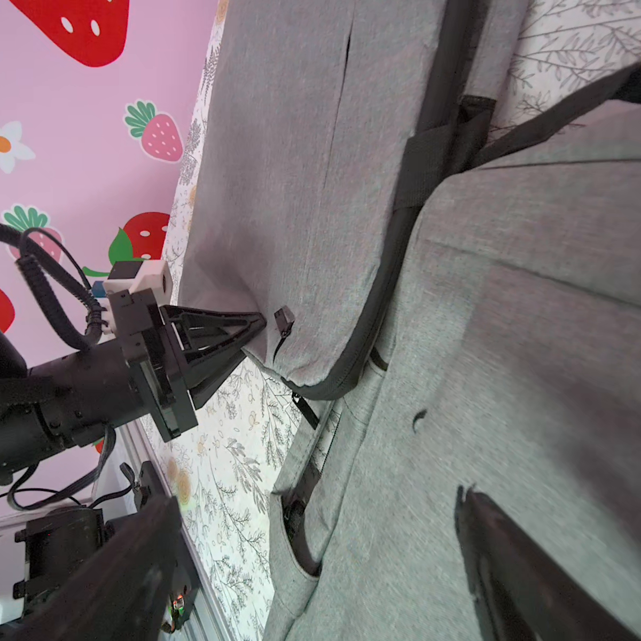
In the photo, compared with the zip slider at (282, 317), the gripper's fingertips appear lower.
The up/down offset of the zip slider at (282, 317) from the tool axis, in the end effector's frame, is 2.7 cm down.
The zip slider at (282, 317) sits 16.9 cm from the gripper's fingertips.
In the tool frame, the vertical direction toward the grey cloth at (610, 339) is up.
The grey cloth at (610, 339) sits 9.6 cm from the gripper's fingertips.
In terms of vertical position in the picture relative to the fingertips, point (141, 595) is further down.
